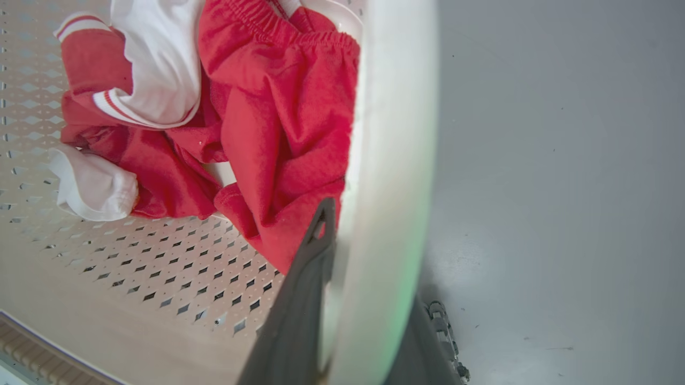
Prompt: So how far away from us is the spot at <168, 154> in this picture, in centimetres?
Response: The distance between the lens and the spot at <168, 154> is 21.7 cm.

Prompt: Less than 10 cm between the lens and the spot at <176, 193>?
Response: No

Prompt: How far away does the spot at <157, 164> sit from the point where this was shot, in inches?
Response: The spot at <157, 164> appears at a camera distance of 8.6 in.

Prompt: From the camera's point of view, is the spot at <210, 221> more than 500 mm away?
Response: No

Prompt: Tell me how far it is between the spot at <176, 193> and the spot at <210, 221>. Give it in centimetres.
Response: The distance separating the spot at <176, 193> and the spot at <210, 221> is roughly 3.7 cm.

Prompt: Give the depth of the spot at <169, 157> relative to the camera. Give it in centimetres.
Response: Measured from the camera, the spot at <169, 157> is 21.8 cm away.

